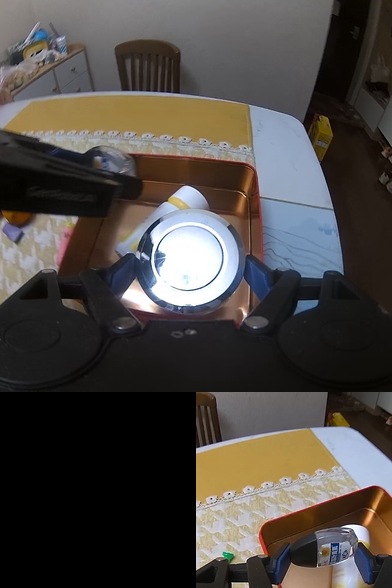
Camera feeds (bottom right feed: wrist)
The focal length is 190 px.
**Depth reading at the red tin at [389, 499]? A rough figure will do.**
25 centimetres

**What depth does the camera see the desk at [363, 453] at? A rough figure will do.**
42 centimetres

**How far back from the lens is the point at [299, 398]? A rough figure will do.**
112 centimetres

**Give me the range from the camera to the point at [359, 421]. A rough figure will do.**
220 centimetres

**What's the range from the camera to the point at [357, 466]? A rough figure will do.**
39 centimetres

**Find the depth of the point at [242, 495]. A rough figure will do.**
33 centimetres

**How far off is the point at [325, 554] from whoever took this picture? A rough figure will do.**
12 centimetres

